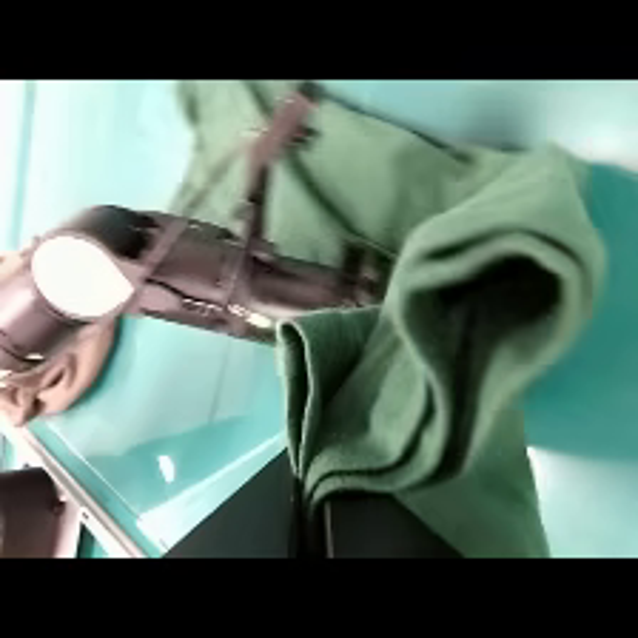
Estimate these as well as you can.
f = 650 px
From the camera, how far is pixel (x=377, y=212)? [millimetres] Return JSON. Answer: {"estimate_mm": 438}
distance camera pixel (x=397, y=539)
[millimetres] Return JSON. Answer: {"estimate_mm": 130}
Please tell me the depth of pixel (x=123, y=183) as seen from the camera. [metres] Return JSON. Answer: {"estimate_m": 0.673}
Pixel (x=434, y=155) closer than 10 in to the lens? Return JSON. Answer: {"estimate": false}
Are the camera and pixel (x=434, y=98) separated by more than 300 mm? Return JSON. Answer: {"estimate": true}
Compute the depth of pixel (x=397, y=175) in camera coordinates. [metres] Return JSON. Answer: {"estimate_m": 0.429}
